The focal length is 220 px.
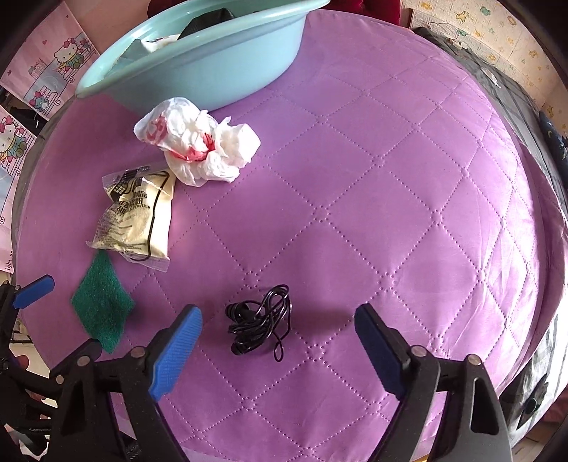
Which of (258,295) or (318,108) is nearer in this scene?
(258,295)

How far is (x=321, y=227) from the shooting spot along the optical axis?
134 mm

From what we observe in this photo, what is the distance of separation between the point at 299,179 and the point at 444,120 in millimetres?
165

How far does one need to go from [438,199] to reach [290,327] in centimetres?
13.7

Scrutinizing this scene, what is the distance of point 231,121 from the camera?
16.8cm

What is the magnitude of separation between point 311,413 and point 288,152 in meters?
0.182

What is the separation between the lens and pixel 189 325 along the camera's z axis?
3.73 inches

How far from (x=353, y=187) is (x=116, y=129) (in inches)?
11.31

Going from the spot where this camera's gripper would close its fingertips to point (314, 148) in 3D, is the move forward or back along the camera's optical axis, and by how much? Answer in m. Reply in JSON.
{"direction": "forward", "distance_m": 0.020}

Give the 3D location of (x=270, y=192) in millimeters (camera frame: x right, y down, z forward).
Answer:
(-6, -36, 145)

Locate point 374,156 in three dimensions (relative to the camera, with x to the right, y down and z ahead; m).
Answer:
(0.069, -0.066, 0.140)

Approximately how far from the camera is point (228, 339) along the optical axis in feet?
0.421

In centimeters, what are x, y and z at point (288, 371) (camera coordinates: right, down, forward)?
(0.5, 7.7, 11.9)

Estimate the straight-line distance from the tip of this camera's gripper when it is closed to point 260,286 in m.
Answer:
0.018

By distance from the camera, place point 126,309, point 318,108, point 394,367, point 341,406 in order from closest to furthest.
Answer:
point 394,367 < point 341,406 < point 126,309 < point 318,108

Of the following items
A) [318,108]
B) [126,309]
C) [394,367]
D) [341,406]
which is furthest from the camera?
[318,108]

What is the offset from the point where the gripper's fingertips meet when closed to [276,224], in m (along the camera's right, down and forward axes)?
(-0.003, -0.051, 0.010)

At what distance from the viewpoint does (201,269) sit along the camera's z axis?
141 millimetres

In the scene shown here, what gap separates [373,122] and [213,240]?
157mm

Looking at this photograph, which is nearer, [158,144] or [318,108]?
[158,144]

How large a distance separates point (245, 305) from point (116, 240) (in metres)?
0.104

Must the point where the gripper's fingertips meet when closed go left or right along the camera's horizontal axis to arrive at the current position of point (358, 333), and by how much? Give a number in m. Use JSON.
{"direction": "right", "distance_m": 0.042}

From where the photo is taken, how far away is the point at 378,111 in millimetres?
150

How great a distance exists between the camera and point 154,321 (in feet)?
0.450

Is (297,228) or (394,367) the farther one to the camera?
(297,228)

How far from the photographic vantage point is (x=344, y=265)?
0.417ft

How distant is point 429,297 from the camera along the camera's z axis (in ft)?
0.374
